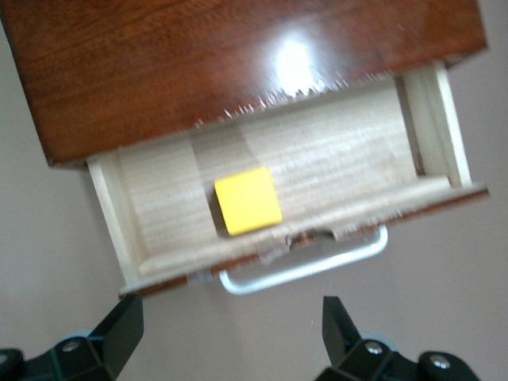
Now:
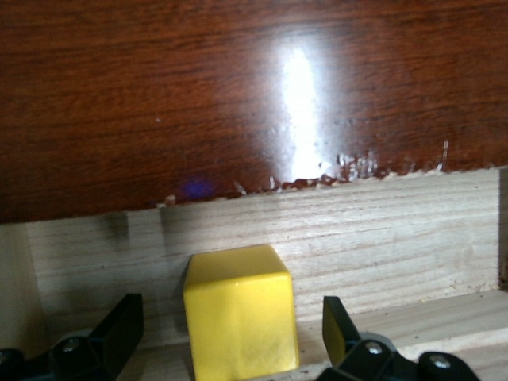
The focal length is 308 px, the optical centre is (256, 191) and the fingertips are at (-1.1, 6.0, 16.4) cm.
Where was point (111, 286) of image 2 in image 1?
[175, 205]
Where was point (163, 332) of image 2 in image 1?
[208, 229]
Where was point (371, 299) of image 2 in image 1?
[332, 196]
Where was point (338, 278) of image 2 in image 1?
[308, 184]
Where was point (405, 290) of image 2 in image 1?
[353, 186]
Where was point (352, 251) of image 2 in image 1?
[313, 166]
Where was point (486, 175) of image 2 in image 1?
[390, 104]
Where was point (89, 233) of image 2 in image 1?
[158, 176]
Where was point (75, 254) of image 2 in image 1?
[153, 189]
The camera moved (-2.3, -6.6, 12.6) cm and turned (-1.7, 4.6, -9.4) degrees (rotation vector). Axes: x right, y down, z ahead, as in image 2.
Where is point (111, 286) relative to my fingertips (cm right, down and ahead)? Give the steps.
Same point in image 1: (175, 205)
Lens distortion: small
Corrected for the turn = (175, 205) rotated by (1.7, -4.6, 9.4) degrees = (148, 180)
Shift in y = 180 - 286 = -106 px
Pixels from centre = 180 - 191 = -11 px
Depth = (focal length · move down - pixels from centre · move ahead) / shift = (308 · (-6.6) - (-11) · 12.6) / (-106) = (-2032.8 - (-138.6)) / (-106) = -1894.2 / (-106) = 17.9 cm
Right of the camera = (x - centre x) · depth / focal length = (111 - 256) · 17.9 / 308 = -8.4 cm
Down from the camera = (y - centre y) · depth / focal length = (286 - 191) · 17.9 / 308 = 5.5 cm
Offset = (right, down, depth) - fingertips = (-8.4, 5.5, 17.9) - (-1.1, 6.0, 16.4) = (-7.3, -0.5, 1.5) cm
Between the fingers? no
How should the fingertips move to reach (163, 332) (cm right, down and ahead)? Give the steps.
Same point in image 1: (208, 229)
Lens distortion: small
Corrected for the turn = (208, 229) rotated by (1.7, -4.6, 9.4) degrees = (178, 210)
Shift in y = 210 - 332 = -122 px
Pixels from centre = 210 - 191 = 19 px
Depth = (focal length · move down - pixels from centre · move ahead) / shift = (308 · (-6.6) - 19 · 12.6) / (-122) = (-2032.8 - 239.4) / (-122) = -2272.2 / (-122) = 18.6 cm
Right of the camera = (x - centre x) · depth / focal length = (163 - 256) · 18.6 / 308 = -5.6 cm
Down from the camera = (y - centre y) · depth / focal length = (332 - 191) · 18.6 / 308 = 8.5 cm
Offset = (right, down, depth) - fingertips = (-5.6, 8.5, 18.6) - (-1.1, 6.0, 16.4) = (-4.5, 2.5, 2.2) cm
Between the fingers? no
